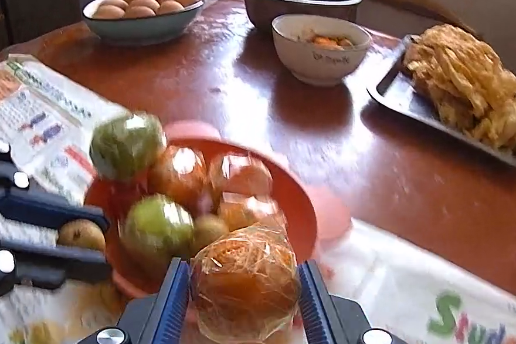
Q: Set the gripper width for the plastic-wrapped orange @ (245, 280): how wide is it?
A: 34 millimeters
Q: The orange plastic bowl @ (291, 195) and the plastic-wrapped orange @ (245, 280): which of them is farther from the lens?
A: the orange plastic bowl
